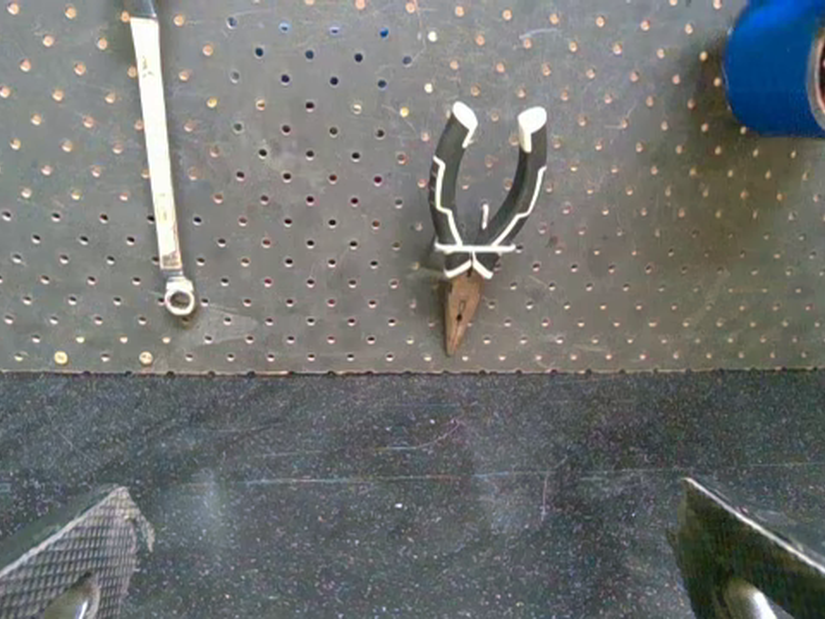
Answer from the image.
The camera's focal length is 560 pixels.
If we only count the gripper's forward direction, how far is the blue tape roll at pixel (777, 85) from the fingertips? Estimated 24.9 centimeters.
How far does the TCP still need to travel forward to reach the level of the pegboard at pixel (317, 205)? Roughly 24.6 centimeters.
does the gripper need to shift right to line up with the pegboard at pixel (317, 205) No.
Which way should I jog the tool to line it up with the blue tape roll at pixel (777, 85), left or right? Right for the blue tape roll at pixel (777, 85).
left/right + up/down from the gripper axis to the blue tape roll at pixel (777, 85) Go 18.4 centimeters to the right and 5.1 centimeters up.
